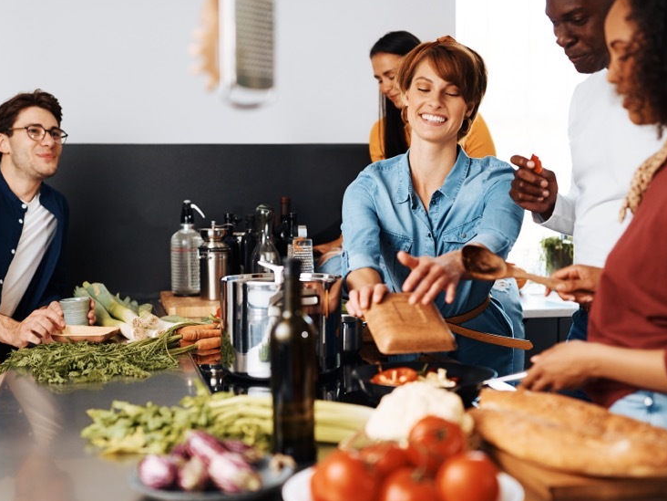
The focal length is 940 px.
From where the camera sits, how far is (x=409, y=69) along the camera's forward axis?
2.50 metres

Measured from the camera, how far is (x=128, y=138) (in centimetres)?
386

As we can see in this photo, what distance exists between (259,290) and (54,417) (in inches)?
19.1

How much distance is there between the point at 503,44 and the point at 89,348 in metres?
2.88

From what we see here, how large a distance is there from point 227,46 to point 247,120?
2893 millimetres

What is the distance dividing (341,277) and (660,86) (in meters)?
1.00

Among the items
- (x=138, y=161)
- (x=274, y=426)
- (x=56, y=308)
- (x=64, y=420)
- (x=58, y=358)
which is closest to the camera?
(x=274, y=426)

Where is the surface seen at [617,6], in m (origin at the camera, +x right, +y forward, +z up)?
(0.45, 1.51, 0.38)

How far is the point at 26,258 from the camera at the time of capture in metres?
3.34

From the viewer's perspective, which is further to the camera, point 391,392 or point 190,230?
point 190,230

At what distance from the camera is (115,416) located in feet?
5.37

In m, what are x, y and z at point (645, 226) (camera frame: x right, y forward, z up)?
(0.47, 1.44, 0.04)

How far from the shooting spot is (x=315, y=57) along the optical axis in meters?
4.03

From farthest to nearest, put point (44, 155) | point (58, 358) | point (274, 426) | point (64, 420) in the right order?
point (44, 155)
point (58, 358)
point (64, 420)
point (274, 426)

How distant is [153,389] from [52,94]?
1984mm

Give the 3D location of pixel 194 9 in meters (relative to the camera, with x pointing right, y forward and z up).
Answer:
(-0.57, 3.91, 0.99)

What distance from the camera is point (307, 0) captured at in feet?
13.1

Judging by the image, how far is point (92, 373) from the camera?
222cm

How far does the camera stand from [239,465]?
1247 mm

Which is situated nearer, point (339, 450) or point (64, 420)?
point (339, 450)

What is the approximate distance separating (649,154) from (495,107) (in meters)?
2.47

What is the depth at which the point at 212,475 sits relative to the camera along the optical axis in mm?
1249
